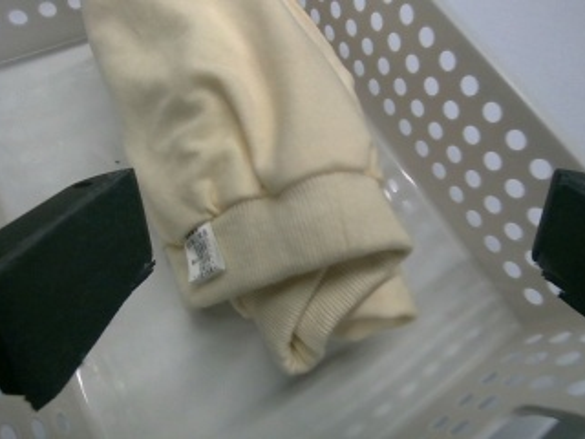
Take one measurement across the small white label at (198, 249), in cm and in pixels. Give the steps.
Actual size ≈ 1.9 cm
Opposite edges: (192, 231), (209, 280)
Size in the image = √((209 - 192)² + (280 - 231)²) = 52 px
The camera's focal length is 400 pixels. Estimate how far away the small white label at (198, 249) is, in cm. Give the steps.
Distance from the camera = focal length × actual size / size in the image = 400 × 1.9 / 52 = 14.6 cm
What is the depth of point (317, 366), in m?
0.179
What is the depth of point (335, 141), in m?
0.131
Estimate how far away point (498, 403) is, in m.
0.145
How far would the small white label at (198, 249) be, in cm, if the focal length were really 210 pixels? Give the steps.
Distance from the camera = focal length × actual size / size in the image = 210 × 1.9 / 52 = 7.7 cm
